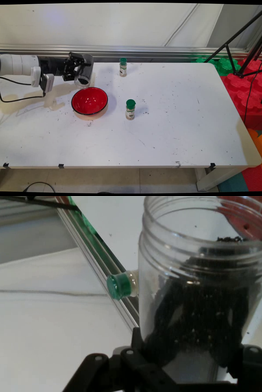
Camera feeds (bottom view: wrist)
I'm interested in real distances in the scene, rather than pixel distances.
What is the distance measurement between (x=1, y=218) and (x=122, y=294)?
2.752ft

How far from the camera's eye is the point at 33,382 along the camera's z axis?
59.2 centimetres

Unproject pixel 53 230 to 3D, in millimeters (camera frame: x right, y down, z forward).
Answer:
(-296, -243, 1017)

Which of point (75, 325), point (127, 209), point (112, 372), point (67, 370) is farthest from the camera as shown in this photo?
point (75, 325)

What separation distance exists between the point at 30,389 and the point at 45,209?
2.479ft

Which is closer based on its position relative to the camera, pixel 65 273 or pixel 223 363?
pixel 223 363

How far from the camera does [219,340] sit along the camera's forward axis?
128 mm

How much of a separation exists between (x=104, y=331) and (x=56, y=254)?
1.235ft

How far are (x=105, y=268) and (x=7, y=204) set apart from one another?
513 millimetres

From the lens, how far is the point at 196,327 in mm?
126

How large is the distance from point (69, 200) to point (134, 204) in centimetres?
57.1

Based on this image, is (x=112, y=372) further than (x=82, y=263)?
No

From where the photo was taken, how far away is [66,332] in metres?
0.694

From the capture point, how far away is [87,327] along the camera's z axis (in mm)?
708

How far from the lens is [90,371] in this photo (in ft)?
0.391

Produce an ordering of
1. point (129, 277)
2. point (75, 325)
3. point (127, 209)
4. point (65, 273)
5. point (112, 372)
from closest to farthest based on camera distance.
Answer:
point (112, 372), point (129, 277), point (127, 209), point (75, 325), point (65, 273)

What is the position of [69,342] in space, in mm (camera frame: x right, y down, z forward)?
(-156, 122, 672)

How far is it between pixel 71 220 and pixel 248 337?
81.3cm

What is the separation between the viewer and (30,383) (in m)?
0.589

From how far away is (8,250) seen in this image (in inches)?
35.85

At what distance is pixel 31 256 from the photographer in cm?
90.0

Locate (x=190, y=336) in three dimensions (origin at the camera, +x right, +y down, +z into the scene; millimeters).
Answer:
(29, 21, 129)

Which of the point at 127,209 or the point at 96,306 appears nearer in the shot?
the point at 127,209
